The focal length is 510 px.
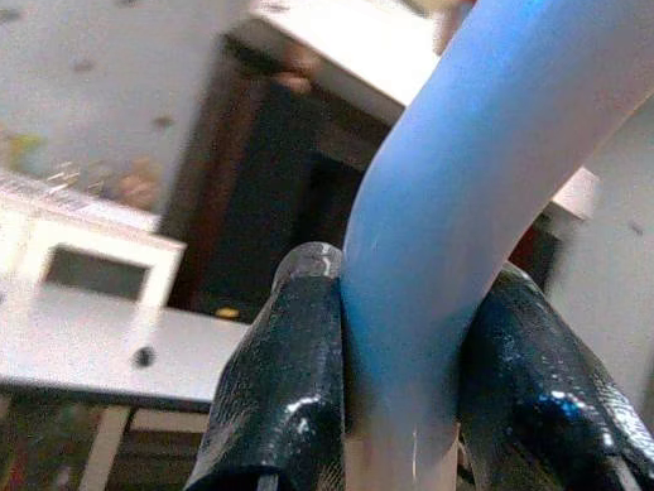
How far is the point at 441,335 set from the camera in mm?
70

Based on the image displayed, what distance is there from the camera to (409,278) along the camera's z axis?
0.219 feet

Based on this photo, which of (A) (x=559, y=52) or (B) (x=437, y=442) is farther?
(B) (x=437, y=442)

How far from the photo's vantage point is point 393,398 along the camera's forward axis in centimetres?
7.5

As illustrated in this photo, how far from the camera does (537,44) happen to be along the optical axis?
0.186 feet

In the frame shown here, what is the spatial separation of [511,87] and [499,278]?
0.03 meters

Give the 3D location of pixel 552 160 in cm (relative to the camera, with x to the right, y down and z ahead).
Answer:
(2.8, -1.0, 6.1)

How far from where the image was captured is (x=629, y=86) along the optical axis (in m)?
0.06

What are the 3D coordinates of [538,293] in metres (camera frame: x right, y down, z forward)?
(0.033, 0.007, 0.079)

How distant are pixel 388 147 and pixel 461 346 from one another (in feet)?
0.10

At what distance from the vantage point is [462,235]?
0.06 m

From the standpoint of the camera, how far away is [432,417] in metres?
0.08

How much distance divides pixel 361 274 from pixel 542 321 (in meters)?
0.03

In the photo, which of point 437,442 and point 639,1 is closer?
point 639,1

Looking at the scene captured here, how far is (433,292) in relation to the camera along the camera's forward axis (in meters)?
0.07

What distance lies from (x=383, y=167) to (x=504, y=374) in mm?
30

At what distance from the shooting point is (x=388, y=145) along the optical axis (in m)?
0.07

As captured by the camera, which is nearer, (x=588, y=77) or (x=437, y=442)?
(x=588, y=77)

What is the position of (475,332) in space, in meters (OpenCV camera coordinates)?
(0.021, 0.012, 0.071)

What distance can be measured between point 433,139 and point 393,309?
23mm
